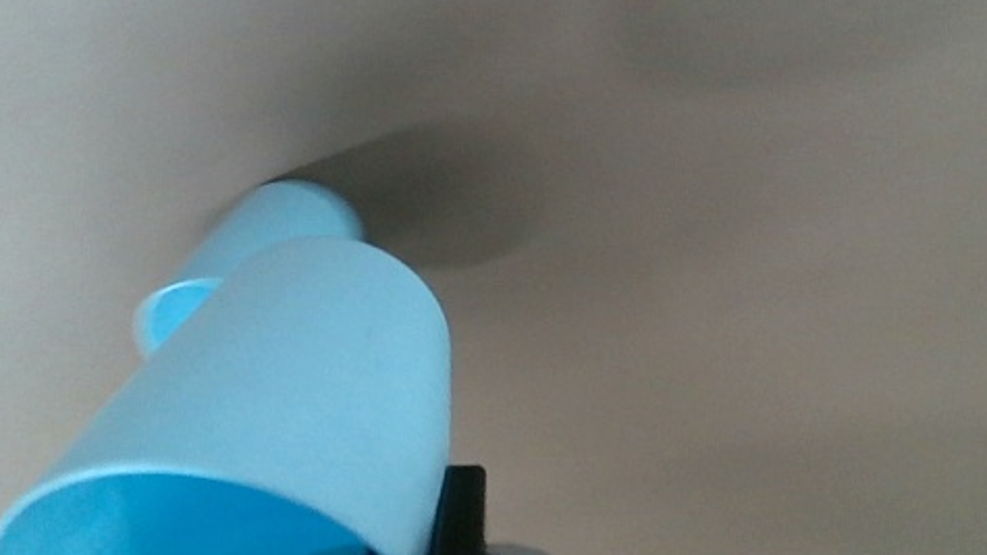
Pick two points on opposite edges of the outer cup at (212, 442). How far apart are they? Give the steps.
Real size ~ 6.9 cm
Edges: (57, 463), (448, 412)
Apparent size = sqrt((448 - 57)**2 + (463 - 412)**2) = 394 px
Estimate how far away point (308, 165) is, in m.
0.36
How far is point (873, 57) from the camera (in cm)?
29.6
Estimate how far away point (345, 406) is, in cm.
13.4
